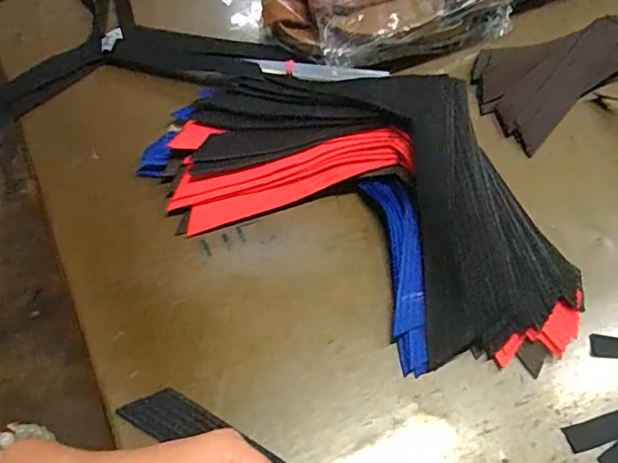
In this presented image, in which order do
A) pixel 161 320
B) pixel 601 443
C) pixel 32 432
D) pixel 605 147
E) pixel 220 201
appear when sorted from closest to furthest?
1. pixel 32 432
2. pixel 601 443
3. pixel 161 320
4. pixel 220 201
5. pixel 605 147

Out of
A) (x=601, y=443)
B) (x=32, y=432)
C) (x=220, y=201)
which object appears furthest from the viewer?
(x=220, y=201)

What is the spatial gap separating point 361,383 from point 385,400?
0.065 feet

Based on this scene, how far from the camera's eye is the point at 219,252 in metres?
0.43

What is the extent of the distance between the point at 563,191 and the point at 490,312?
16.0cm

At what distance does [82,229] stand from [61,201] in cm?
3.3

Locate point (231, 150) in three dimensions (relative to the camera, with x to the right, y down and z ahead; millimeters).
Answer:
(-64, -67, 449)

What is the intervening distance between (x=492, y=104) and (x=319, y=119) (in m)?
0.18

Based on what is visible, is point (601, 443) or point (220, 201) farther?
point (220, 201)

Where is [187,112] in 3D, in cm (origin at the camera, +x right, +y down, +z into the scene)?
(-11.1, -10.9, 49.5)

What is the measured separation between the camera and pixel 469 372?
369 millimetres

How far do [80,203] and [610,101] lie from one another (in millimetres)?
497

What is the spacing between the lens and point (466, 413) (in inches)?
14.00

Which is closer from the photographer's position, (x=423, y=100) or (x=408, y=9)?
(x=423, y=100)

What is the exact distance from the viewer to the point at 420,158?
1.385ft

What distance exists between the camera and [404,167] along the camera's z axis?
429mm

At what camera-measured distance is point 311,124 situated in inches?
17.71

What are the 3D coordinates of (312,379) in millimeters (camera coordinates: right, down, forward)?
(2, 102, 372)

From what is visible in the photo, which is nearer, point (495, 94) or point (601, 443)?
point (601, 443)

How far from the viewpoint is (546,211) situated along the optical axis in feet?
1.47

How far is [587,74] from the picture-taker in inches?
20.61

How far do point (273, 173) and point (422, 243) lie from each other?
0.13 m

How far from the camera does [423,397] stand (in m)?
0.36
